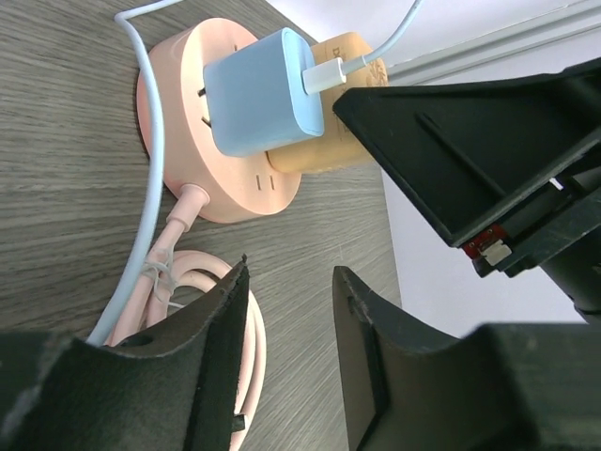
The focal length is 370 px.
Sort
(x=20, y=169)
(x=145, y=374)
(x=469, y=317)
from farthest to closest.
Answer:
1. (x=469, y=317)
2. (x=20, y=169)
3. (x=145, y=374)

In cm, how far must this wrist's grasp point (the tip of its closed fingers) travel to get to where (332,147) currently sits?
6.5

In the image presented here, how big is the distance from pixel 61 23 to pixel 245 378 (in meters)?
0.171

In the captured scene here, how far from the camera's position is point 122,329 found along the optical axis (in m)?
0.134

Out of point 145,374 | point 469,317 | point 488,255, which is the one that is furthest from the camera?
point 469,317

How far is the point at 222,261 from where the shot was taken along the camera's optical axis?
185 millimetres

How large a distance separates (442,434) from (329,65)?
134 millimetres

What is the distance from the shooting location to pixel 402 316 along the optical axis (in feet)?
0.301

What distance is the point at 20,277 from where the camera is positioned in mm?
115

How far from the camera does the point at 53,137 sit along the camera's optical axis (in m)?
0.129

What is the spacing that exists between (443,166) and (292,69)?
0.229 feet

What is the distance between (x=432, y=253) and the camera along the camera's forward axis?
1.701 ft

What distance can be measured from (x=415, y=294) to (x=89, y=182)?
1.569 feet

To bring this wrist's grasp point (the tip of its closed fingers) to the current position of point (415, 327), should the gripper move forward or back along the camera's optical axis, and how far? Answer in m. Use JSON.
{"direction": "back", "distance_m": 0.066}

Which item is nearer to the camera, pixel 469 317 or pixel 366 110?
pixel 366 110

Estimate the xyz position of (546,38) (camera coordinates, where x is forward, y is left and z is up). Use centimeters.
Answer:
(42.2, -28.3, 21.9)

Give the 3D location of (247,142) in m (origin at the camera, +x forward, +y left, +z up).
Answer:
(0.155, 0.023, 0.036)

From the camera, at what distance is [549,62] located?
0.434 meters

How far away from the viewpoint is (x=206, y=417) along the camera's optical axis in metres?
0.073

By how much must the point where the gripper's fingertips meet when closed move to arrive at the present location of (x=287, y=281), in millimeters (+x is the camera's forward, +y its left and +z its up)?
(103, 6, -19)

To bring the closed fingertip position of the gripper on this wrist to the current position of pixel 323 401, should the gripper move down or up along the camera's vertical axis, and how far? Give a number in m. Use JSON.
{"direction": "down", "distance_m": 0.111}

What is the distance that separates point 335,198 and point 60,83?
0.244 m

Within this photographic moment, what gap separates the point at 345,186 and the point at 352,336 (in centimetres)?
28.7

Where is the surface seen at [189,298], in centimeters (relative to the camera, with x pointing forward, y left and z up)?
(17.4, 5.3, -3.3)

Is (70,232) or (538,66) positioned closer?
(70,232)

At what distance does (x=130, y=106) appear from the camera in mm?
159

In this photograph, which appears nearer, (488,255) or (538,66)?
(488,255)
